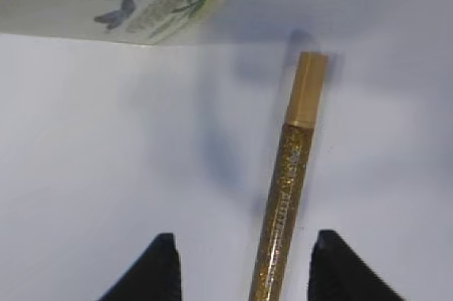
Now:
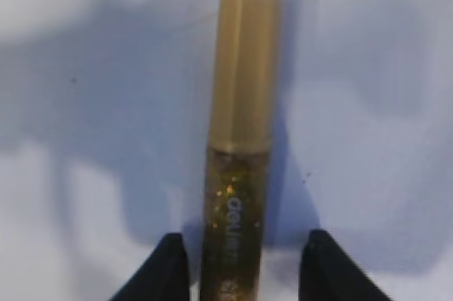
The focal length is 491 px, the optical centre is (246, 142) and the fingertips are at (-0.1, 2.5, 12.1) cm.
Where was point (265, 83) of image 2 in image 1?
[316, 93]
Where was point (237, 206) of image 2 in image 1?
[296, 153]
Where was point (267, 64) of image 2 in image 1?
[318, 84]
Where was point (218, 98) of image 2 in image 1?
[293, 98]
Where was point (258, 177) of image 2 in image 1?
[308, 140]
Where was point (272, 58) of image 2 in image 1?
[321, 82]
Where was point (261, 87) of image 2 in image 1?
[314, 95]
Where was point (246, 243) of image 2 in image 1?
[297, 174]
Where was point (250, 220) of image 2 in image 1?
[301, 162]
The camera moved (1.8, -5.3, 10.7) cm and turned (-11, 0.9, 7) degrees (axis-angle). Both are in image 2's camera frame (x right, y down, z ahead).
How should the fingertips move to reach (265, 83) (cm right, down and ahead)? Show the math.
Match in image 1: (316, 93)
Lens distortion: small
Without the rotation = (316, 93) rotated by (11, -0.9, -7) degrees = (298, -13)
Parallax in y = -13 − 83 = -96 px
Pixels from centre = -13 − 142 = -155 px
Depth = (focal length × move down − pixels from centre × move ahead) ÷ parallax = (491 × (-5.3) − (-155) × 10.7) ÷ (-96) = (-2602.3 − (-1658.5)) ÷ (-96) = -943.8 ÷ (-96) = 9.8 cm
Right of the camera = (x − centre x) × depth ÷ focal length = (265 − 246) × 9.8 ÷ 491 = 0.4 cm
Down from the camera = (y − centre y) × depth ÷ focal length = (83 − 142) × 9.8 ÷ 491 = -1.2 cm
From the fingertips = (right, down, depth) − fingertips = (0.4, -1.2, 9.8) − (-0.1, 2.5, 12.1) = (0.5, -3.7, -2.3) cm
Would the fingertips close on that exact spot? no
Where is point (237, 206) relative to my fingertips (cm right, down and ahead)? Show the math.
Match in image 1: (296, 153)
Lens distortion: small
Without the rotation = (296, 153) rotated by (11, -0.9, -7) degrees = (284, 52)
Parallax in y = 52 − 206 = -154 px
Pixels from centre = 52 − 142 = -90 px
Depth = (focal length × move down − pixels from centre × move ahead) ÷ parallax = (491 × (-5.3) − (-90) × 10.7) ÷ (-154) = (-2602.3 − (-963)) ÷ (-154) = -1639.3 ÷ (-154) = 10.6 cm
Right of the camera = (x − centre x) × depth ÷ focal length = (237 − 246) × 10.6 ÷ 491 = -0.2 cm
Down from the camera = (y − centre y) × depth ÷ focal length = (206 − 142) × 10.6 ÷ 491 = 1.4 cm
From the fingertips = (right, down, depth) − fingertips = (-0.2, 1.4, 10.6) − (-0.1, 2.5, 12.1) = (-0.1, -1.1, -1.5) cm
Would the fingertips close on that exact spot? maybe
